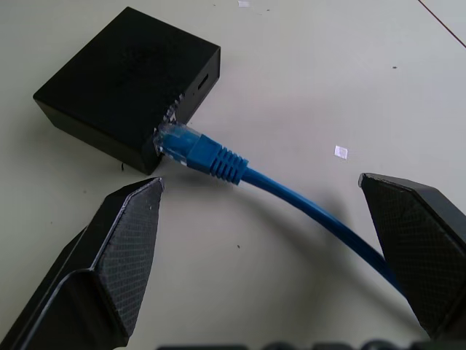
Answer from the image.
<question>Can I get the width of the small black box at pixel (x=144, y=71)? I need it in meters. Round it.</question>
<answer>About 0.05 m.</answer>
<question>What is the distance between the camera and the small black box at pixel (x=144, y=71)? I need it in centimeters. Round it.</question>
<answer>About 11 cm.</answer>
